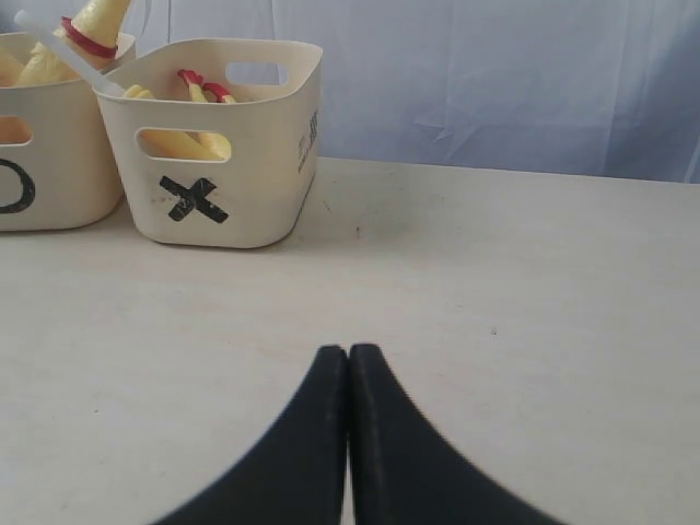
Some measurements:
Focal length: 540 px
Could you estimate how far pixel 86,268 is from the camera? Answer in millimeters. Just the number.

473

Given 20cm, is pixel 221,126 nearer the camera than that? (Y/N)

N

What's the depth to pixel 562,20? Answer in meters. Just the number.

0.671

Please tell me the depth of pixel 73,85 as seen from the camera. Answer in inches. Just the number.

18.3

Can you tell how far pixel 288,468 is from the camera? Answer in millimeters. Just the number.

71

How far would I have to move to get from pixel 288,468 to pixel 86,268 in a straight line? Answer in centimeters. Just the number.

45.8

